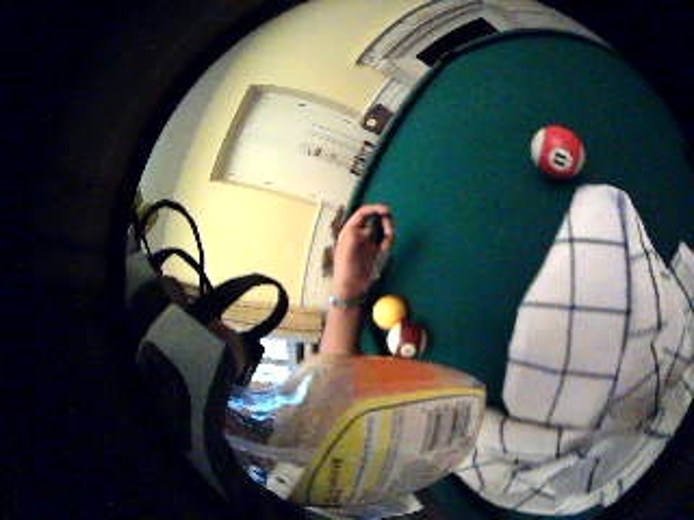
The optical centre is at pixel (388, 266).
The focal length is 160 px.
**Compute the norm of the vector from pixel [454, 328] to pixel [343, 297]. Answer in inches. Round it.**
7 in.

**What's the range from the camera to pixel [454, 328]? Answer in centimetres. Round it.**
21 cm.

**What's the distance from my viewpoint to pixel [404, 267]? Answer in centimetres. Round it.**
33 cm.

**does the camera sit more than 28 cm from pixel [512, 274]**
Nope.

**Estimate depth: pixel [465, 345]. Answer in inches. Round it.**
8 in.

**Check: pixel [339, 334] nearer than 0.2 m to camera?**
Nope.

